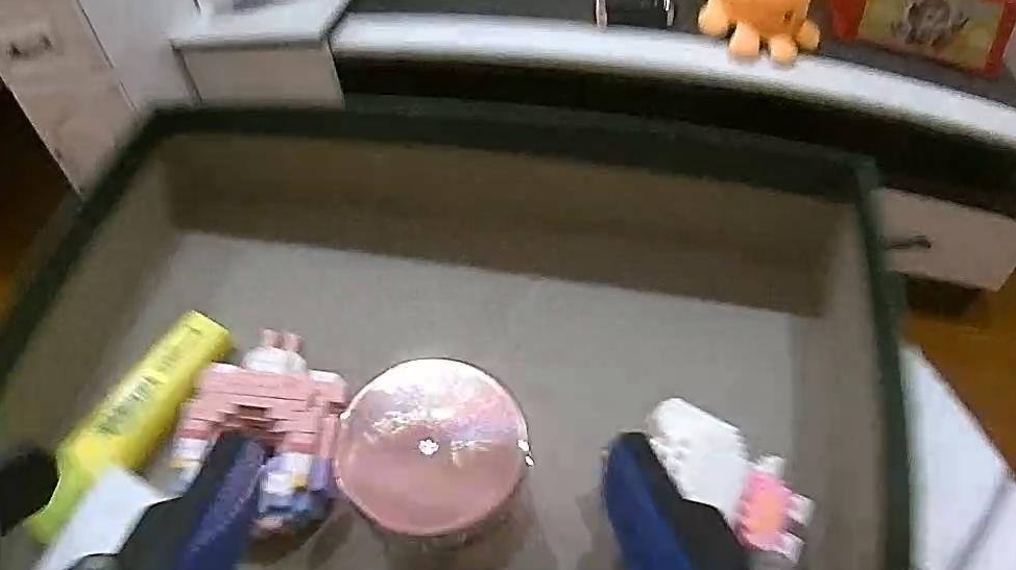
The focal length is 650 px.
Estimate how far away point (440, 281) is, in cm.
23.5
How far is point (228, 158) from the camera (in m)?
0.251
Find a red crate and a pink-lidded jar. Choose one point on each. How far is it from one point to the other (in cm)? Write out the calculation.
Red crate: pixel (948, 17), depth ≈ 67.7 cm
Pink-lidded jar: pixel (432, 444), depth ≈ 14.1 cm
Offset across the image ≈ 90.6 cm
Depth offset = 67.7 - 14.1 = 53.6 cm
Straight-line distance = sqrt(offset across the image^2 + depth offset^2) = sqrt(90.6^2 + 53.6^2) = 105.3 cm
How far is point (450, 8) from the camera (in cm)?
94.1
